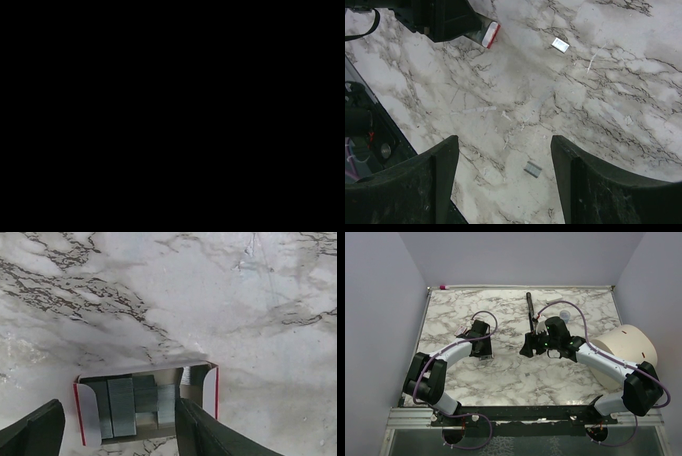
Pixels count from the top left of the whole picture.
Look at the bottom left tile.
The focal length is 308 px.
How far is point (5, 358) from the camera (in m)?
0.154
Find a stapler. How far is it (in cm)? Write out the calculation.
Location: (146, 404)
Endpoints: (77, 412), (217, 393)
Size in pixels = √((217 - 77)² + (412 - 393)²) = 141 px
True size ≈ 7.6 cm
Distance = focal length · true size / size in pixels = 308 · 7.6 / 141 = 16.6 cm
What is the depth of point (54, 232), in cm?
13.4
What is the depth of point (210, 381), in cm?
16.3
